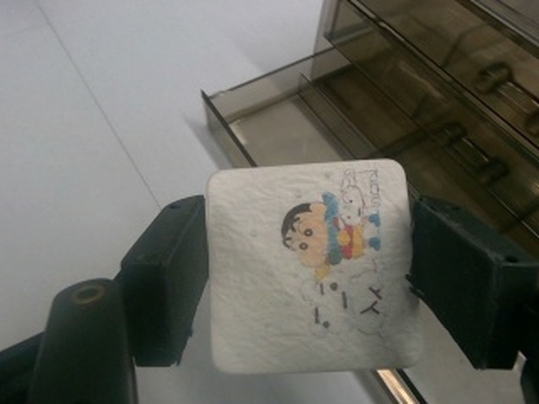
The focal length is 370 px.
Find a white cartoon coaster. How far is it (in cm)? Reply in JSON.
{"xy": [309, 223], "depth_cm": 8.7}
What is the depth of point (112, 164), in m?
0.211
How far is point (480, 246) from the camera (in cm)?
6.7
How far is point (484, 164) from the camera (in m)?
0.162
